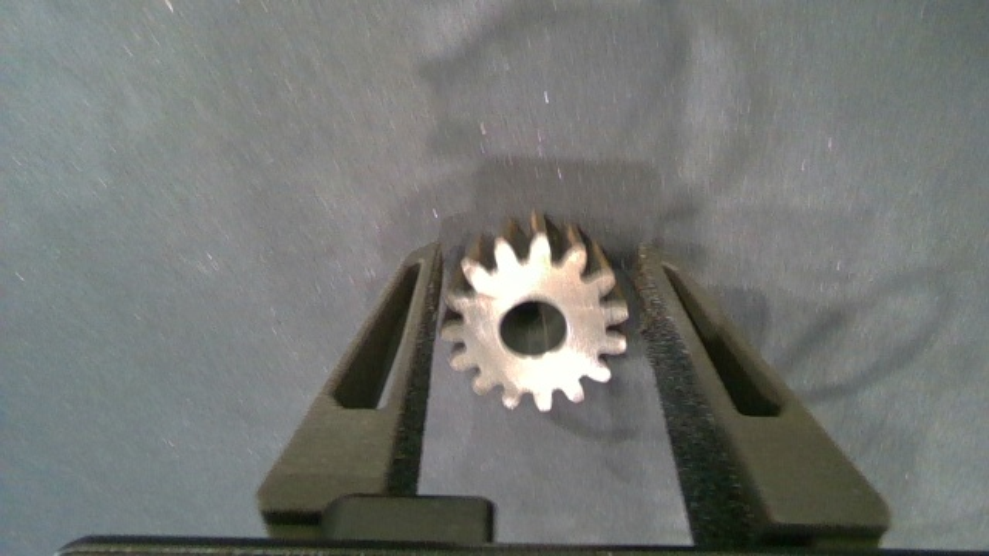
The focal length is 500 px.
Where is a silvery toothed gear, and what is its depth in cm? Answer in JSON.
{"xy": [541, 291], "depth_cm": 10.8}
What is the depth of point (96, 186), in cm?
13.0
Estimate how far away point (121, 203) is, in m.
0.13
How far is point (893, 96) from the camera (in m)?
0.12
